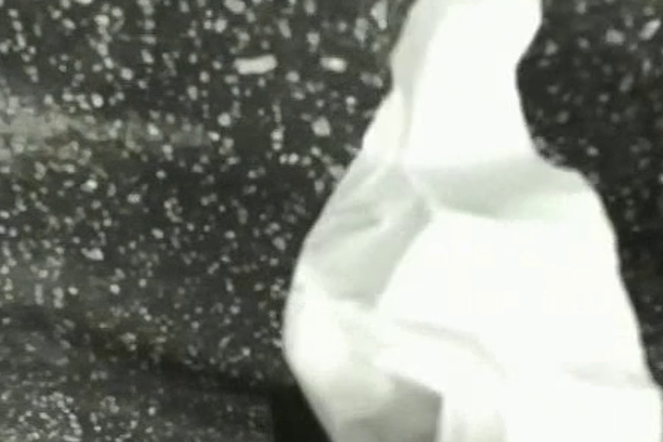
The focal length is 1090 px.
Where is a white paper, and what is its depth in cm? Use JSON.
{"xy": [462, 337], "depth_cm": 12.8}
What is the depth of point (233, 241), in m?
0.200
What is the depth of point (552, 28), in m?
0.155
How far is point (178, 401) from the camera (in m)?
0.235
